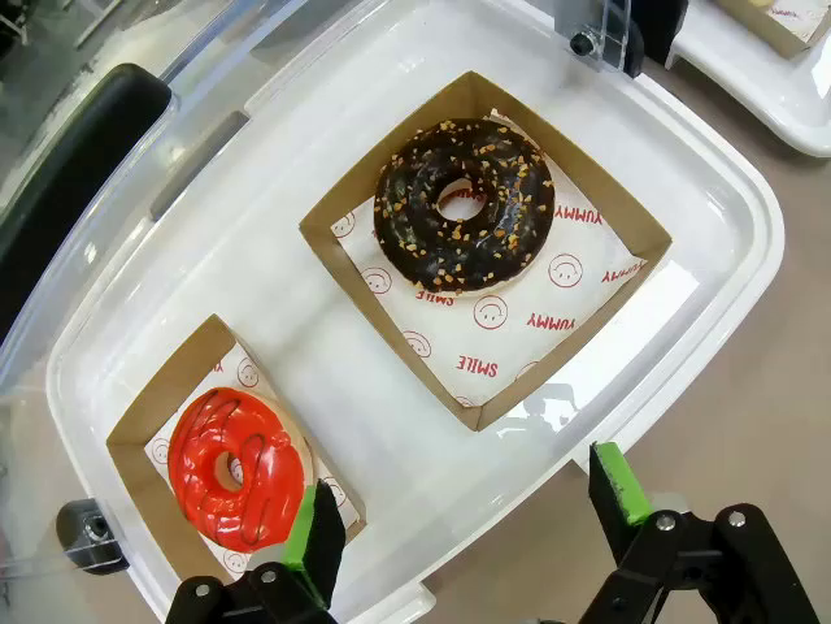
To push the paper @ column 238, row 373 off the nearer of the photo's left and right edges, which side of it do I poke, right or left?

Right

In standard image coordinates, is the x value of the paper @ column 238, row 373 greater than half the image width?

No

